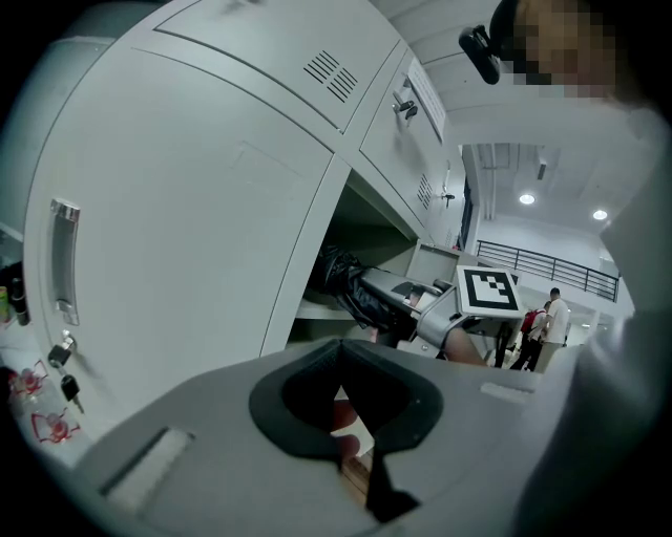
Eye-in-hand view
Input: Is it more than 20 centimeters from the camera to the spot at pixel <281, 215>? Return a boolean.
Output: false
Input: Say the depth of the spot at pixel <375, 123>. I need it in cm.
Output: The camera is 18.1 centimeters from the spot at pixel <375, 123>.
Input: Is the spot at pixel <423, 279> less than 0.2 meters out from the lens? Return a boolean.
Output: false
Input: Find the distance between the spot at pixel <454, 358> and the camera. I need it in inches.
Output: Depth: 4.5 inches.
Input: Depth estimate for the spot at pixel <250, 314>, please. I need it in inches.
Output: Maybe 5.7 inches.
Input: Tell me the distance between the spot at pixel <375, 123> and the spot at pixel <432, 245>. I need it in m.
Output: It's about 0.266 meters.
